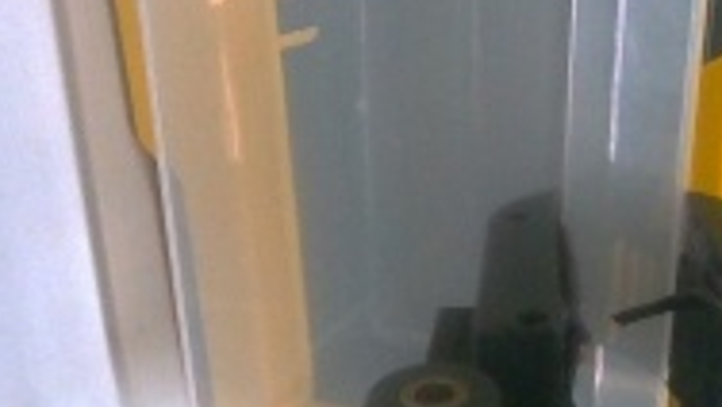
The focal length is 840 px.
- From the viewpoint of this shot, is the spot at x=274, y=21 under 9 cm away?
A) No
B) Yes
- A) No
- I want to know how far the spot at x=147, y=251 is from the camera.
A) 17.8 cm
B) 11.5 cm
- A) 17.8 cm
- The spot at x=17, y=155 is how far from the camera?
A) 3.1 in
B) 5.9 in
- B) 5.9 in
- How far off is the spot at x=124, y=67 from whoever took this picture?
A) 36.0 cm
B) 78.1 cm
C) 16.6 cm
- C) 16.6 cm
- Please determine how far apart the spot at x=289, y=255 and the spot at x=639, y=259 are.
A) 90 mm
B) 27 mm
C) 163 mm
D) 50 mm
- A) 90 mm
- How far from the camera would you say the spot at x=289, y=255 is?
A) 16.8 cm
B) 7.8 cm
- A) 16.8 cm
